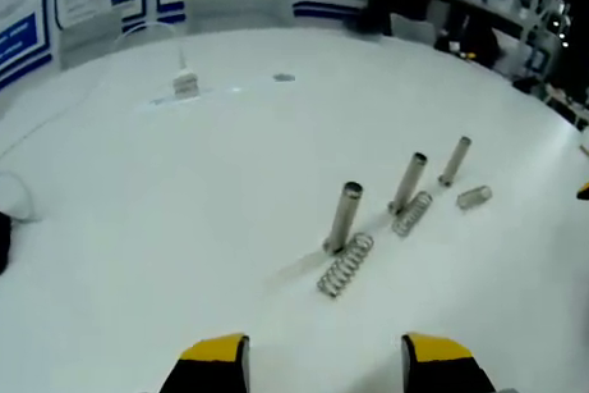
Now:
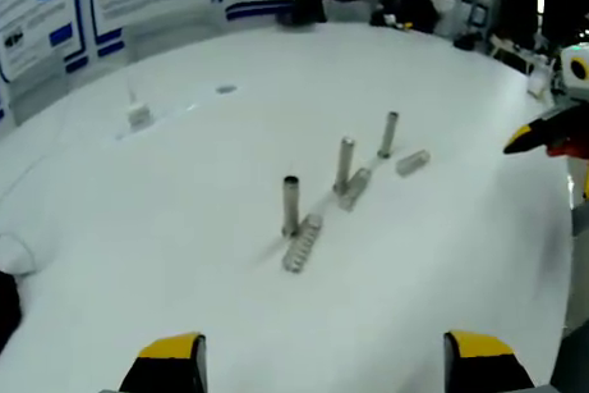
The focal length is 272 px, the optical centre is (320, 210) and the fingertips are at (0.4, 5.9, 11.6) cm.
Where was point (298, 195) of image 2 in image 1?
[356, 206]
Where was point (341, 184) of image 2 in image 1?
[399, 205]
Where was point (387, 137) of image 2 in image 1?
[454, 164]
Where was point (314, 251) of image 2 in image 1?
[357, 276]
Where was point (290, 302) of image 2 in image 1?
[322, 328]
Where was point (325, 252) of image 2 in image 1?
[369, 278]
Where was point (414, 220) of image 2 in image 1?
[470, 262]
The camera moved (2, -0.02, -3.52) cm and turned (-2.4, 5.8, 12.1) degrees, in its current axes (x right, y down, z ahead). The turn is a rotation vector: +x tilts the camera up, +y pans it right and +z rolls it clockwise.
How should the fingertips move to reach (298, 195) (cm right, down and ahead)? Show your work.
Same point in image 1: (356, 206)
Lens distortion: small
With the camera's turn undone = (356, 206) rotated by (2.4, -5.8, -12.1) degrees = (326, 190)
Parallax in x = 326 - 298 = 28 px
Pixels from centre = 326 - 320 = 6 px
Depth = (focal length * move right - pixels from centre * move ahead) / parallax = (272 * 2 - 6 * (-3.52)) / 28 = (544 - (-21.12)) / 28 = 565.12 / 28 = 20.2 cm
Right of the camera = (x - centre x) * depth / focal length = (298 - 320) * 20.2 / 272 = -1.6 cm
Down from the camera = (y - centre y) * depth / focal length = (195 - 210) * 20.2 / 272 = -1.1 cm
Offset = (right, down, depth) - fingertips = (-1.6, -1.1, 20.2) - (0.4, 5.9, 11.6) = (-2.0, -7.0, 8.6) cm
Between the fingers? no
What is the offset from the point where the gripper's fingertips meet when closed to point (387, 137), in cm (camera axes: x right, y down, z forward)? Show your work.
Same point in image 1: (454, 164)
Lens distortion: too large to triangulate
Depth by eye: about 29.8 cm
Right of the camera: about 7.8 cm
Down from the camera: about -8.4 cm
Offset = (right, down, depth) - fingertips = (7.8, -8.4, 29.8) - (0.4, 5.9, 11.6) = (7.4, -14.3, 18.2) cm
Between the fingers? no
